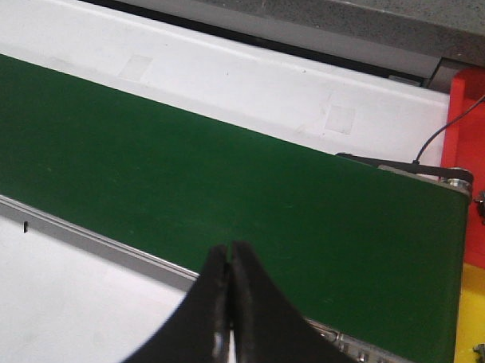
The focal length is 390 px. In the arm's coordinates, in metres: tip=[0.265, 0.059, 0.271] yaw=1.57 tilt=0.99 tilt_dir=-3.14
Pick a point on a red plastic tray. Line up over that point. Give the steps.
Red plastic tray: at (464, 138)
Where the gripper would land: below the picture
Offset right in the picture ≈ 0.261 m
Offset up in the picture ≈ 0.248 m
Picture right, in the arm's axes = (cos(yaw), sin(yaw)) = (cos(1.57), sin(1.57)) = (0.001, 1.000)
Picture up, in the arm's axes = (-sin(yaw), cos(yaw)) = (-1.000, 0.001)
Move = offset right × picture right + offset up × picture up = 0.261 × (0.001, 1.000) + 0.248 × (-1.000, 0.001) = (-0.248, 0.261) m
Target = tip + move = (0.265, 0.059) + (-0.248, 0.261) = (0.017, 0.320) m
Length of the move = √((-0.248)² + 0.261²) = 0.360 m
Lined up to begin with (within 0.02 m)? 0.360 ≥ 0.02, so no
